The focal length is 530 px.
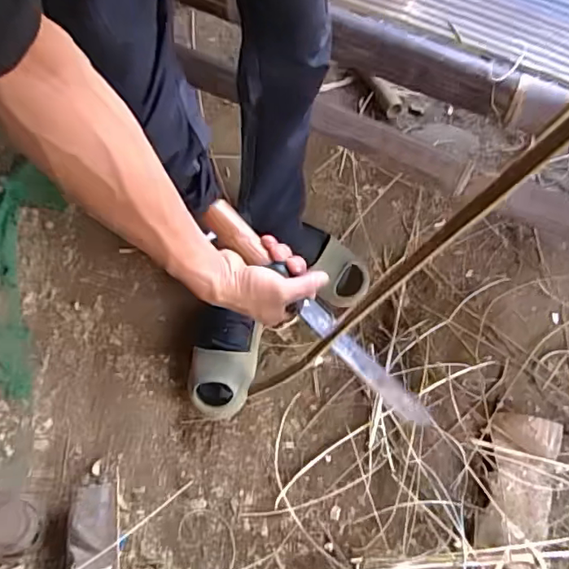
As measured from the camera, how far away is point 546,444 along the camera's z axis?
0.809 meters

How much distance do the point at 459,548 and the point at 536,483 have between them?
167 millimetres

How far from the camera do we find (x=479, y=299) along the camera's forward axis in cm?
99.0

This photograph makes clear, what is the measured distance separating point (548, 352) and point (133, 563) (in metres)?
0.798

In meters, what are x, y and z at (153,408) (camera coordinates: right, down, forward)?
(-0.228, 0.220, 0.930)

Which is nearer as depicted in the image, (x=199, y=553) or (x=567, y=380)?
(x=199, y=553)

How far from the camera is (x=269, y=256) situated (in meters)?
0.565

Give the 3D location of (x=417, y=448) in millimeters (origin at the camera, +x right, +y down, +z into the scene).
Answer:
(224, 278, 853)

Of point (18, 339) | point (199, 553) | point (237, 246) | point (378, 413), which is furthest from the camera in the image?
point (18, 339)

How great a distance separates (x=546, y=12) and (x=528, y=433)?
67.3 centimetres

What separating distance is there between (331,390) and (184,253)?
53.1 centimetres

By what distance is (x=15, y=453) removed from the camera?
894mm

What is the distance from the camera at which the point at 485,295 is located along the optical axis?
38.99 inches

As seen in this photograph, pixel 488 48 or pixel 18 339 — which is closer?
pixel 488 48

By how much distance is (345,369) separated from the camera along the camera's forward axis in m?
0.959

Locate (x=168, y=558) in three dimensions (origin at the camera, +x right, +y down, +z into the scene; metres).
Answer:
(-0.182, 0.433, 0.803)

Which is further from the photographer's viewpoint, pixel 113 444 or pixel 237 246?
pixel 113 444

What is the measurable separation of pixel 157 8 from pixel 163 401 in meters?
0.603

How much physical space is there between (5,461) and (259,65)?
0.735 meters

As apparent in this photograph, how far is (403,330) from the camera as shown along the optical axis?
38.11 inches

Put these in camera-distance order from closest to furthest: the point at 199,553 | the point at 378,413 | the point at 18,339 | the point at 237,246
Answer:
the point at 237,246
the point at 199,553
the point at 378,413
the point at 18,339

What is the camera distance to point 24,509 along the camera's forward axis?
841mm

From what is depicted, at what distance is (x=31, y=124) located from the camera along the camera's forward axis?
0.373 meters
